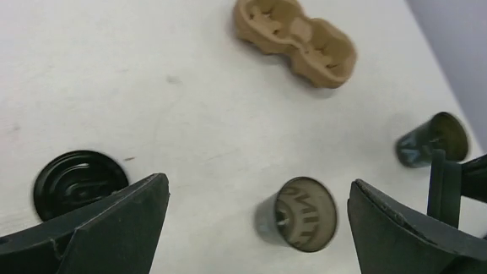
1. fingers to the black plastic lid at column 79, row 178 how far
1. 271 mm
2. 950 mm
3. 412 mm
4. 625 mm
1. 271 mm
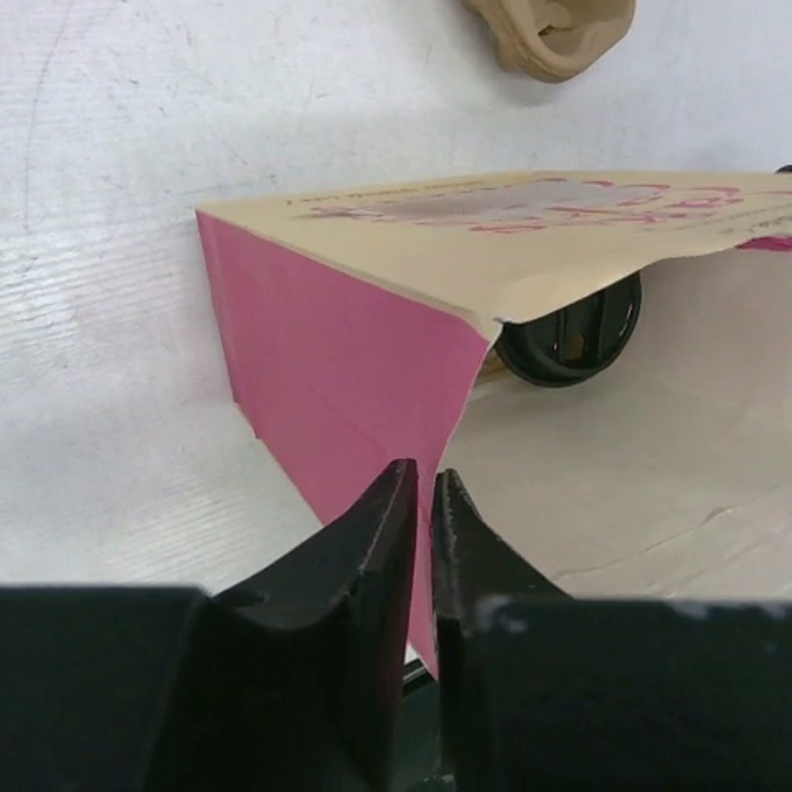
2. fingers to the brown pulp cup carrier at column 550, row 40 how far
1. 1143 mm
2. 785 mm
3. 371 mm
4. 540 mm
3. 371 mm
